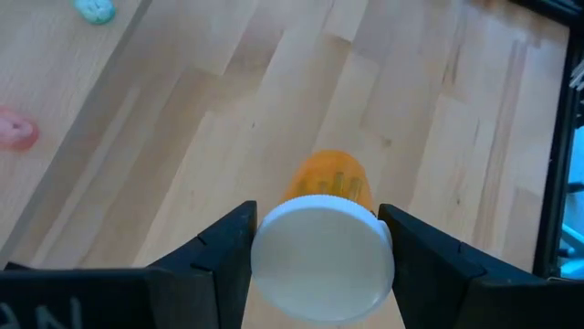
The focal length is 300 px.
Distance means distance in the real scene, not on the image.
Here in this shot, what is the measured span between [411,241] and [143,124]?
0.358 m

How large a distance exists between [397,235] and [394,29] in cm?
43.9

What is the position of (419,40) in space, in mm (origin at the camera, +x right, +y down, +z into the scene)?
(191, -193, 448)

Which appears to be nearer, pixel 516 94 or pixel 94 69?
pixel 94 69

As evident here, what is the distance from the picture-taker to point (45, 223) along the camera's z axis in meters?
0.319

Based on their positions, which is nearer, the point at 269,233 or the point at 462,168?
the point at 269,233

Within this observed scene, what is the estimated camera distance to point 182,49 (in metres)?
0.387

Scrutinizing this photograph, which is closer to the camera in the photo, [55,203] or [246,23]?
[55,203]

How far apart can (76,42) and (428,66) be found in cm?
43.0

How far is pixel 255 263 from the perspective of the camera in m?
0.092

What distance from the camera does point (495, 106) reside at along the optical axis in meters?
0.443

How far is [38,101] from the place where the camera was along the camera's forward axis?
0.678ft

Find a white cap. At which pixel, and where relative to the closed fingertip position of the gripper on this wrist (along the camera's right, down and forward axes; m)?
(321, 259), offset (-0.002, 0.009, -0.020)

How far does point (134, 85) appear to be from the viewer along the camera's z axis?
0.367 meters

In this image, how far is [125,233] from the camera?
33.0 centimetres

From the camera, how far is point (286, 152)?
377 millimetres

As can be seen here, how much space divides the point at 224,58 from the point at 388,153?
9.95 inches

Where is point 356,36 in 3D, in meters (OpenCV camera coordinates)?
(0.091, -0.192, 0.432)
